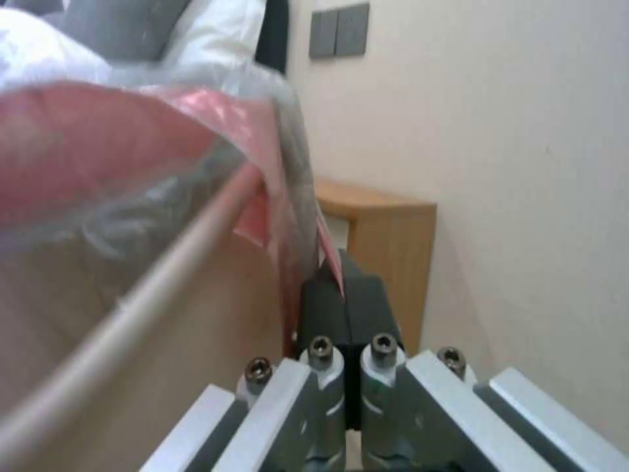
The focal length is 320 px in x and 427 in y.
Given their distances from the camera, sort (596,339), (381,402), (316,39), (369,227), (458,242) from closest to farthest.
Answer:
(381,402), (369,227), (596,339), (458,242), (316,39)

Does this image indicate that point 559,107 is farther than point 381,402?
Yes

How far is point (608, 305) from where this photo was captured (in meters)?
0.520

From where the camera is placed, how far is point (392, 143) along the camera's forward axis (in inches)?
29.26

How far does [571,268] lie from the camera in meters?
0.547

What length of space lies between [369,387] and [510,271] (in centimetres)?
62.9

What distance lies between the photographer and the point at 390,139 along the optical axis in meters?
0.745

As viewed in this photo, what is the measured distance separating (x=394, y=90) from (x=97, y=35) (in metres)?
0.651

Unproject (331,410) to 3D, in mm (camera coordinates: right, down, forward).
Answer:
(5, 37, 90)

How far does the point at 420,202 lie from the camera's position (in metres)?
0.619

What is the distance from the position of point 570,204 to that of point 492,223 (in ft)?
0.404

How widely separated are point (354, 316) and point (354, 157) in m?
0.723

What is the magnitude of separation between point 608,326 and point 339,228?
0.476 m

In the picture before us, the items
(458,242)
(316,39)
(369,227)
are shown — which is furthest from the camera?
(316,39)

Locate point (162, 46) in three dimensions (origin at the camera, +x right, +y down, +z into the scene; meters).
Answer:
(-0.385, -0.359, 0.790)

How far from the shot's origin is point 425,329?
0.717m

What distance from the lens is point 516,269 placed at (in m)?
0.598

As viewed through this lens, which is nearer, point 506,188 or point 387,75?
point 506,188

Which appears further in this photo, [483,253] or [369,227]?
[483,253]

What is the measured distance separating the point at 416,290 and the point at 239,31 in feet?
2.153

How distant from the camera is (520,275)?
595mm

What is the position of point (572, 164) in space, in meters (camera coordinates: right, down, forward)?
(0.443, -0.093, 0.539)

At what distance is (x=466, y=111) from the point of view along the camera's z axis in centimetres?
64.1
